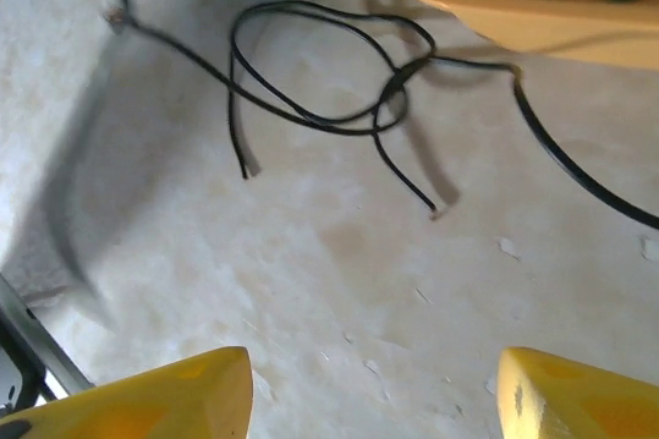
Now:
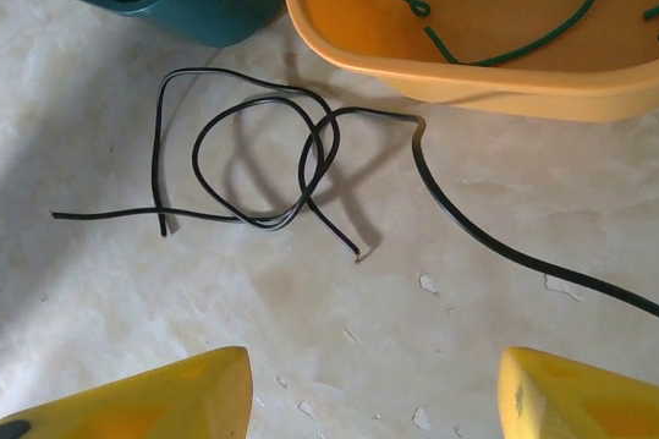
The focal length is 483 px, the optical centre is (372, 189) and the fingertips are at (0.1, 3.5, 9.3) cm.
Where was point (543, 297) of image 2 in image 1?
[639, 268]
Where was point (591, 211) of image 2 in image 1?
out of view
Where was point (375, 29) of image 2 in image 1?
out of view
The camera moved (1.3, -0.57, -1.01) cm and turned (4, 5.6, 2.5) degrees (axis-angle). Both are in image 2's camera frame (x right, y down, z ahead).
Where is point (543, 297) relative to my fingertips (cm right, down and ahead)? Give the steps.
Match in image 1: (639, 268)
Lens distortion: small
With the camera's turn undone = (639, 268) rotated by (-4, -5.6, -2.5) degrees = (587, 288)
Parallax in x = 587 - 543 = 44 px
Pixels from centre = 587 - 372 = 215 px
Depth = (focal length * move right - pixels from centre * move ahead) / parallax = (483 * 1.3 - 215 * (-1.01)) / 44 = (627.9 - (-217.15)) / 44 = 845.05 / 44 = 19.2 cm
Right of the camera = (x - centre x) * depth / focal length = (543 - 372) * 19.2 / 483 = 6.8 cm
Down from the camera = (y - centre y) * depth / focal length = (297 - 189) * 19.2 / 483 = 4.3 cm
From the fingertips = (right, down, depth) - fingertips = (6.8, 4.3, 19.2) - (0.1, 3.5, 9.3) = (6.7, 0.8, 9.9) cm
Would the fingertips close on that exact spot? no
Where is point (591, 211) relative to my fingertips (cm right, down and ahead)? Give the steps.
Match in image 1: out of view, so can't triangulate
Depth by eye ≈ 18.4 cm
Right of the camera = (x - centre x) * depth / focal length = (591 - 372) * 18.4 / 483 = 8.3 cm
Down from the camera = (y - centre y) * depth / focal length = (211 - 189) * 18.4 / 483 = 0.8 cm
From the fingertips = (right, down, depth) - fingertips = (8.3, 0.8, 18.4) - (0.1, 3.5, 9.3) = (8.2, -2.7, 9.1) cm
Would the fingertips close on that exact spot? no
